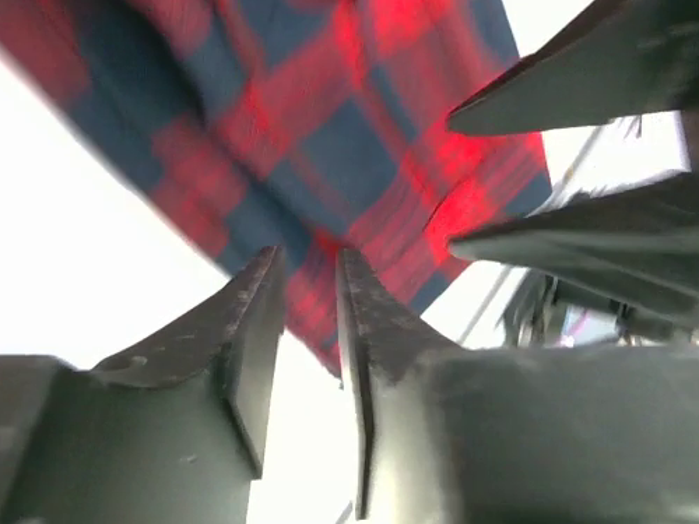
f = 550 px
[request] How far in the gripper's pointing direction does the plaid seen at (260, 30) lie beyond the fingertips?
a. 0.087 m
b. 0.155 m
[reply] a. 0.087 m
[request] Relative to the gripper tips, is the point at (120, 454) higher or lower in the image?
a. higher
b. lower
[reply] b. lower
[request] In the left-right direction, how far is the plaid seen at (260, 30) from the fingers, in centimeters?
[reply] left by 1.9 cm
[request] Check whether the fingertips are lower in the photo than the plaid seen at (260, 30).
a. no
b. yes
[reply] b. yes
